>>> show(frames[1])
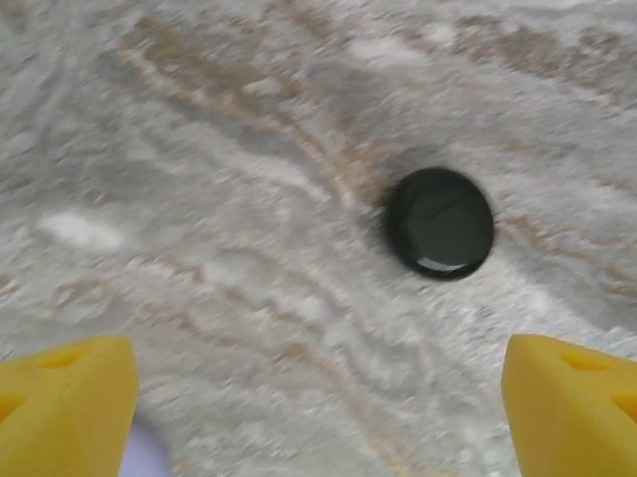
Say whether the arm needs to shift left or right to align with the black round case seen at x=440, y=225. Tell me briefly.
Should be right.
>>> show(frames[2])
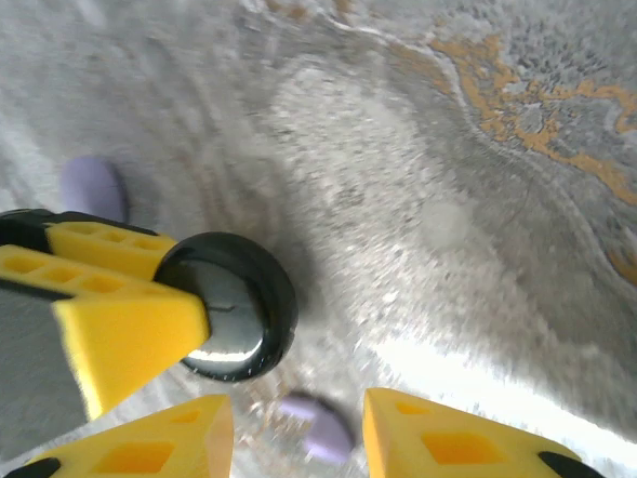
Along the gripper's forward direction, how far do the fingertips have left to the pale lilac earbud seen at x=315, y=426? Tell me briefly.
Estimated 33 mm.
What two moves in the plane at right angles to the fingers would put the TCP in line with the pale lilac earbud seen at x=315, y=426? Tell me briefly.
About 7 mm to the right and 41 mm down.
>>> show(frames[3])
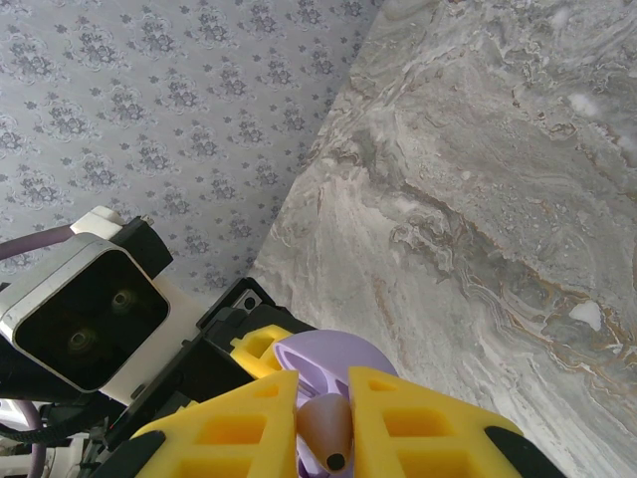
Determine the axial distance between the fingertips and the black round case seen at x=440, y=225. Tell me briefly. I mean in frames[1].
About 121 mm along the axis.
